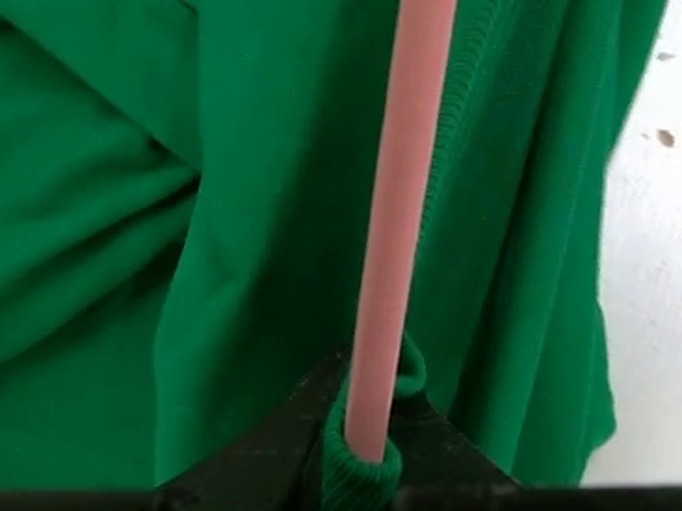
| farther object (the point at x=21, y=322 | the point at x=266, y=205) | the point at x=21, y=322 |
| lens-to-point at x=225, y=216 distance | 18.2 centimeters |
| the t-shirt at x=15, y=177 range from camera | 22.5 centimeters |
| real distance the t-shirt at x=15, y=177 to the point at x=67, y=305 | 4.2 centimeters |
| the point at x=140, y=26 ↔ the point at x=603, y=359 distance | 16.8 centimeters |
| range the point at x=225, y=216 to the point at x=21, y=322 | 8.5 centimeters |
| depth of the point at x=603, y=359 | 21.3 centimeters |
